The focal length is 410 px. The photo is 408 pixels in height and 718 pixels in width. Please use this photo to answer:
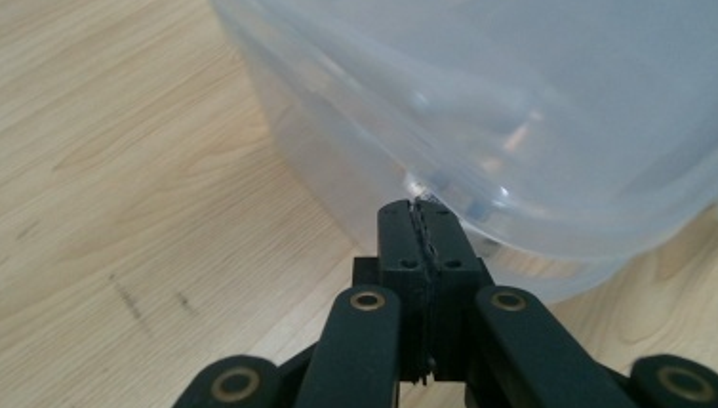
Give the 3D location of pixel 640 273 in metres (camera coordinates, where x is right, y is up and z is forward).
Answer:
(0.149, -0.037, 0.213)

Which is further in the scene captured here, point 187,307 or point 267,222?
point 267,222

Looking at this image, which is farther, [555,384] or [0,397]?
[0,397]

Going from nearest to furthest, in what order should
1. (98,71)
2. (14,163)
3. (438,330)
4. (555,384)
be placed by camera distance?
(555,384) → (438,330) → (14,163) → (98,71)

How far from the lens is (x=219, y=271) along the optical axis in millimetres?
211

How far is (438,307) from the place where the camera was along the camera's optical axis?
78mm

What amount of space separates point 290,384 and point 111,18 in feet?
1.069

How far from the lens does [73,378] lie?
0.613 ft

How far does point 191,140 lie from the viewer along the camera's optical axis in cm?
24.8

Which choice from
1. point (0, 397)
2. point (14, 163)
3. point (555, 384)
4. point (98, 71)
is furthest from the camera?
point (98, 71)

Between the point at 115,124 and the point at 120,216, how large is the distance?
6.4 centimetres

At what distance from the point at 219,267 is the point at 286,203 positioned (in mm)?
49

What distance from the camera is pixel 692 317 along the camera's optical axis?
0.666 feet

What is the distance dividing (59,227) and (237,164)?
0.320ft

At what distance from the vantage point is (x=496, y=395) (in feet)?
0.220

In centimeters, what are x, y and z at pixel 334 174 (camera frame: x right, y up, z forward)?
(-1.4, 1.7, 23.5)

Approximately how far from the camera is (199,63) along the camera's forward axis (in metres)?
0.276

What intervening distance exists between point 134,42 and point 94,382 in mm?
217

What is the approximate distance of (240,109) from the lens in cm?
25.9

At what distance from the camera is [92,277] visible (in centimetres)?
20.9

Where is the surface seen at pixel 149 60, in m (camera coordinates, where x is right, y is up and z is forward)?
(-0.139, 0.096, 0.277)

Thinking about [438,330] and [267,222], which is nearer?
[438,330]

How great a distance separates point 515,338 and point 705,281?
0.220m
